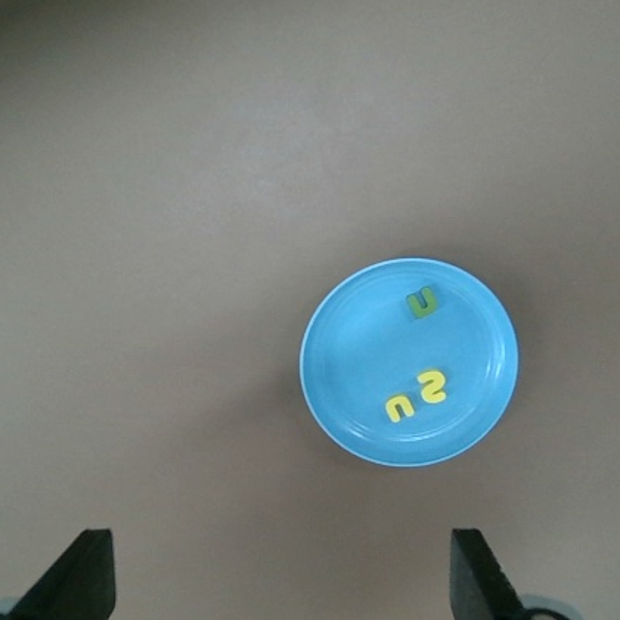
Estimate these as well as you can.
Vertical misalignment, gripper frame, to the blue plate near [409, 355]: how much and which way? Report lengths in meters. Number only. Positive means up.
0.002
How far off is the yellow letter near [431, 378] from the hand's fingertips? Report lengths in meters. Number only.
0.388
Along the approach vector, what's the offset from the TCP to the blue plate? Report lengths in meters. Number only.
0.374
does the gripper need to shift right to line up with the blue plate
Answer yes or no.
Yes
